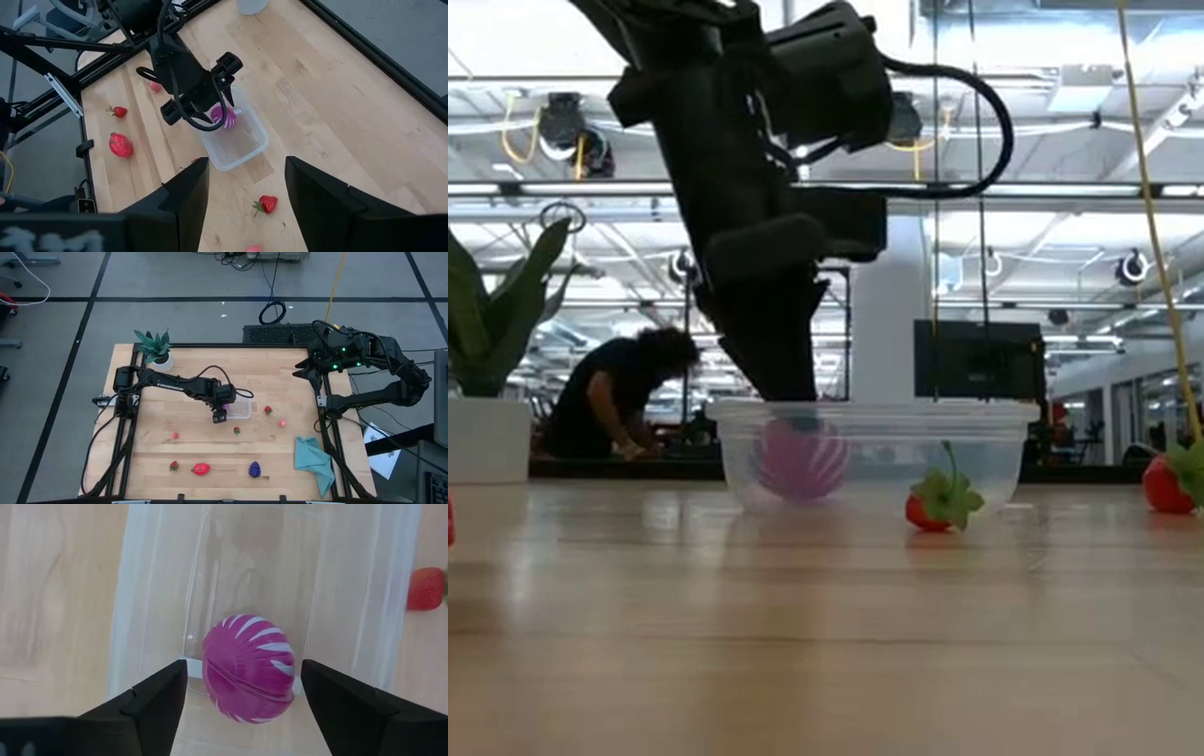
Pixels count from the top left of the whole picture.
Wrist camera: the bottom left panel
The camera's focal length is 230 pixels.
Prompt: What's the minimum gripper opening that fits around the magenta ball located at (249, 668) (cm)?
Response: 4.6 centimeters

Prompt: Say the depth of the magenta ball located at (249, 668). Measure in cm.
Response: 10.4 centimeters

